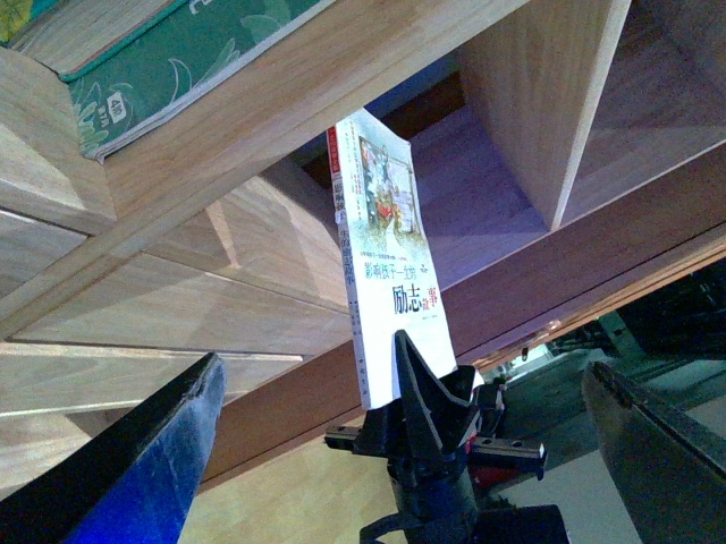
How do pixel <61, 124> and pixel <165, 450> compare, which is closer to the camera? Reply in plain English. That would be pixel <165, 450>.
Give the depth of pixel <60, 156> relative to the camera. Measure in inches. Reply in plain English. Maybe 9.7 in.
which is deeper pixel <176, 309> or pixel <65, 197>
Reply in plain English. The farther one is pixel <176, 309>.
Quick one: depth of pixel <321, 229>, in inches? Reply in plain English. Close to 27.9 in.
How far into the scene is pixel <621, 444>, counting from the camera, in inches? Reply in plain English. It's roughly 3.5 in from the lens.
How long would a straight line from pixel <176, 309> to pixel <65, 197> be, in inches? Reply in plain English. Around 7.3 in.
